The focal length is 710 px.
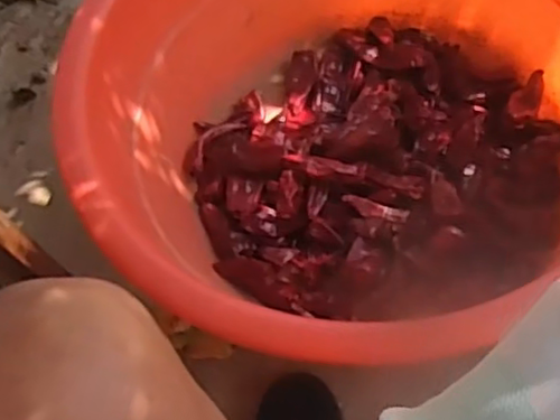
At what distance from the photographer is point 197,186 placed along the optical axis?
2.827ft

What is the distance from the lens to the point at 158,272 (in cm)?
58.4

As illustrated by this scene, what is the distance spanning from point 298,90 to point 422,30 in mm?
180

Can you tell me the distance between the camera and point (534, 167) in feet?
2.617

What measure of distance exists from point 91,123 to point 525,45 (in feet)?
1.690

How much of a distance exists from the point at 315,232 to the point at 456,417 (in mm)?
566

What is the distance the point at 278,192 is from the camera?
81.1 centimetres

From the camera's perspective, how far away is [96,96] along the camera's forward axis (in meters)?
0.715

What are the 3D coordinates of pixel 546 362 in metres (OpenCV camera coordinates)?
(0.086, 0.050, 0.219)

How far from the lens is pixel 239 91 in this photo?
91.8cm

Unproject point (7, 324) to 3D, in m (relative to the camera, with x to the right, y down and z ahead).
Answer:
(-0.112, 0.048, 0.324)

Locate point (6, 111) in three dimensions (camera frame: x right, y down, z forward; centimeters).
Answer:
(-34.2, -12.6, 99.0)

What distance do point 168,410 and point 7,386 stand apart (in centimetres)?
6.7

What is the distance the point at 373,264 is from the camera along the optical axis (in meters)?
0.755

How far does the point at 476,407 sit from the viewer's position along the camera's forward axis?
0.222m

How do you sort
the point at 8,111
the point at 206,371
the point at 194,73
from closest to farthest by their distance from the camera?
1. the point at 206,371
2. the point at 194,73
3. the point at 8,111

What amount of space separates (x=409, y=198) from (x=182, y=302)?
0.310m

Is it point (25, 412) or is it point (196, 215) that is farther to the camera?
point (196, 215)

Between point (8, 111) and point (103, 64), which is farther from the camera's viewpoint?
point (8, 111)

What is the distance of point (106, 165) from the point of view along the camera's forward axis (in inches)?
26.58

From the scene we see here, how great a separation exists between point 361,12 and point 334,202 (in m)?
0.285

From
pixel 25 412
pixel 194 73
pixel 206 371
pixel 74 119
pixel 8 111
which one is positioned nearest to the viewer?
pixel 25 412

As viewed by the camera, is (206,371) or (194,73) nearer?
(206,371)
